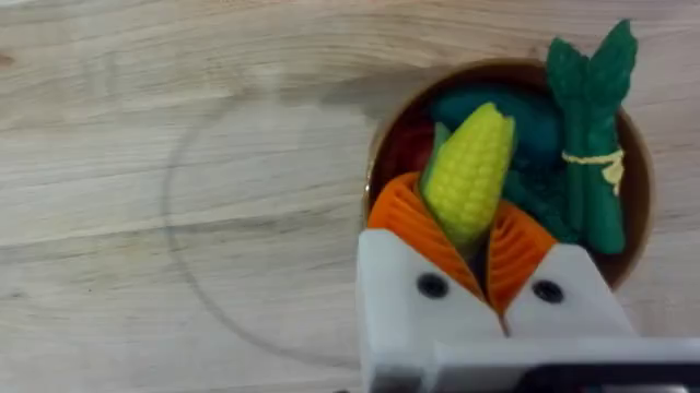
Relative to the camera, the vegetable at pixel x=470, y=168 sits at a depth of 16.9 cm.
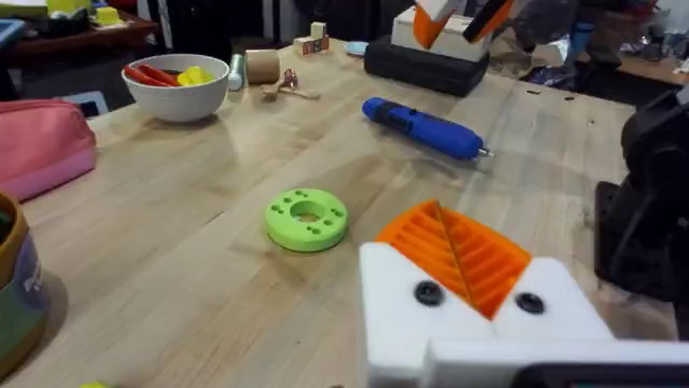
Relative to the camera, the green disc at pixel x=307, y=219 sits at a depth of 43.6 cm.
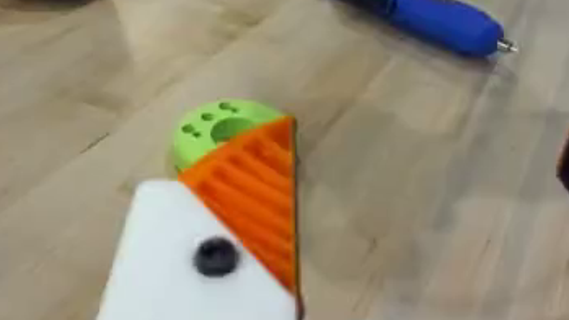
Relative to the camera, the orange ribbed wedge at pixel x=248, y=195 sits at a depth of 16.0 cm.
